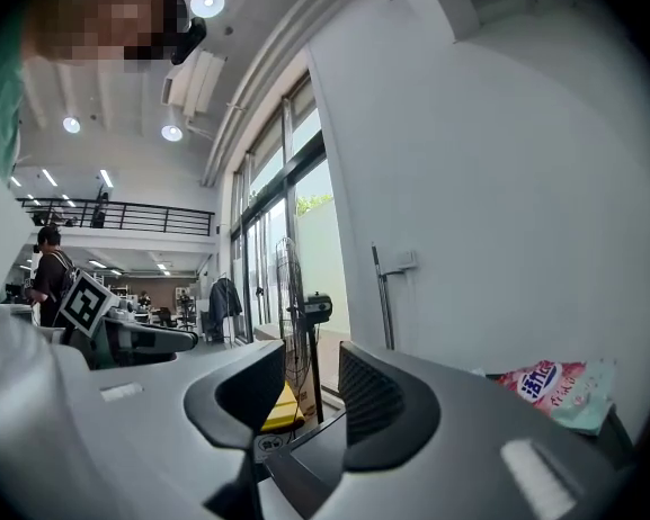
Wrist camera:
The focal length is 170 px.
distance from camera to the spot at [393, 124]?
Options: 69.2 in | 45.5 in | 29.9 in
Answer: 29.9 in
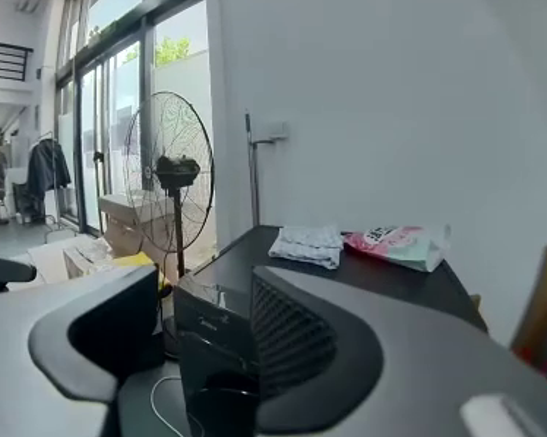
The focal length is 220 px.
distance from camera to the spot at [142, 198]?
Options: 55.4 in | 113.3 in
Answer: 55.4 in
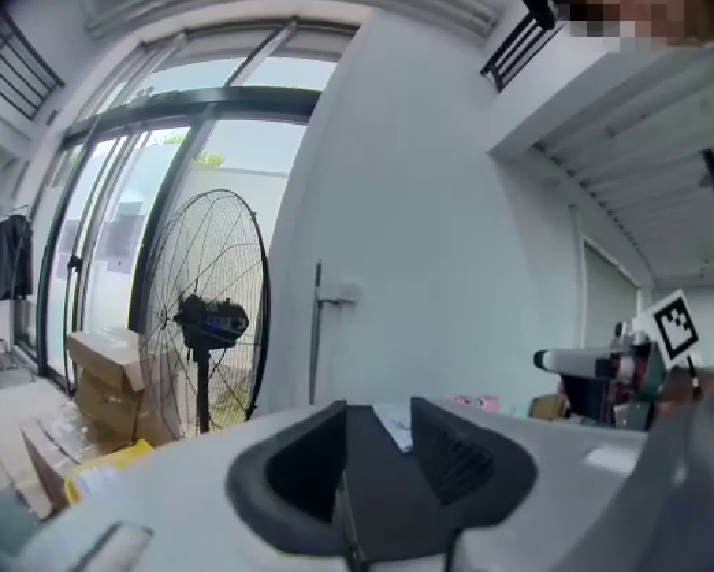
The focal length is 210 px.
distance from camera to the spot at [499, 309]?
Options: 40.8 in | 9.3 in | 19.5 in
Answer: 40.8 in
